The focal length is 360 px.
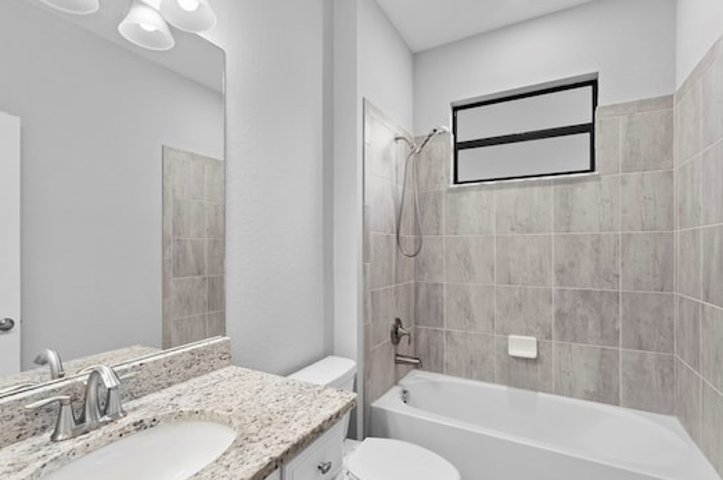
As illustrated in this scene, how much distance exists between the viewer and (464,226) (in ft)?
8.47

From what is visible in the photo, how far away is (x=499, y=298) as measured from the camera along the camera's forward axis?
8.10 ft

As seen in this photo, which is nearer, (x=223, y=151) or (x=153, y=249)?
(x=153, y=249)

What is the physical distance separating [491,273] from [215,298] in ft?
6.08

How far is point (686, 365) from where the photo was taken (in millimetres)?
1877

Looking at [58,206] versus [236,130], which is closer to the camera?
[58,206]

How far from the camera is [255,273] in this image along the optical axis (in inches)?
60.0

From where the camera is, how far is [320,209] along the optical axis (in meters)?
2.00

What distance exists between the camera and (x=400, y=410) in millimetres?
2067

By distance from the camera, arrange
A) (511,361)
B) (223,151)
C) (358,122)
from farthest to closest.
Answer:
(511,361), (358,122), (223,151)

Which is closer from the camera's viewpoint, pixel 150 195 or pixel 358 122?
pixel 150 195

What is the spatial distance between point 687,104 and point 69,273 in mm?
2692

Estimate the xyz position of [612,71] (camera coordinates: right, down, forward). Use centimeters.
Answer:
(150, -101, 222)

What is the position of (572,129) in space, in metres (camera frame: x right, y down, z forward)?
(1.38, -0.72, 2.41)

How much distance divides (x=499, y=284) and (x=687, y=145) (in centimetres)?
121

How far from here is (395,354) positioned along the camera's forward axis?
96.2 inches

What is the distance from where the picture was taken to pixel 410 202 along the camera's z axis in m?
2.68

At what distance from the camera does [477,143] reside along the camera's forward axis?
8.81ft

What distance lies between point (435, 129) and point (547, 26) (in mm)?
921

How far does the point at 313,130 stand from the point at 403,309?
4.46 feet

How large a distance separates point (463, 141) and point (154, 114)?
2.17 meters

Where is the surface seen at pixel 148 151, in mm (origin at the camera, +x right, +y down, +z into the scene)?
(-672, -278, 1116)

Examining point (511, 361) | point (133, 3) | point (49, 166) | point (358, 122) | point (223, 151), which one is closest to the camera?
point (49, 166)
